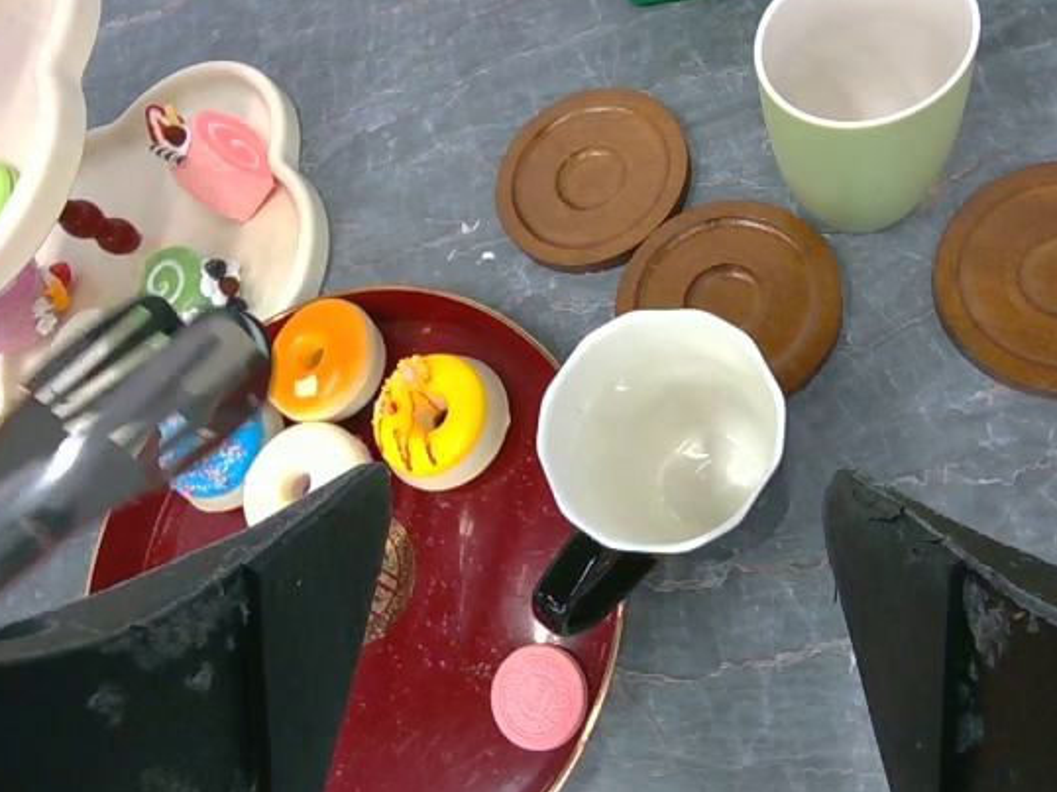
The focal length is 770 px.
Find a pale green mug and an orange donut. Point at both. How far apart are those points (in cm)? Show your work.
Pale green mug: pixel (867, 57), depth ≈ 33.9 cm
Orange donut: pixel (325, 358), depth ≈ 40.0 cm
Offset across the image ≈ 29.3 cm
Depth offset = 40.0 - 33.9 = 6.1 cm
Total distance = √(offset across the image² + depth offset²) = √(29.3² + 6.1²) = 29.9 cm
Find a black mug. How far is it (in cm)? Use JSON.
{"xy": [661, 427], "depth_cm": 32.5}
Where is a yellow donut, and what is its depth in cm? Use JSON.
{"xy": [443, 421], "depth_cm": 37.1}
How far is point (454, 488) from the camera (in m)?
0.39
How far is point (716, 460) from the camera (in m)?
0.34
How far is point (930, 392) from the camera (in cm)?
34.1
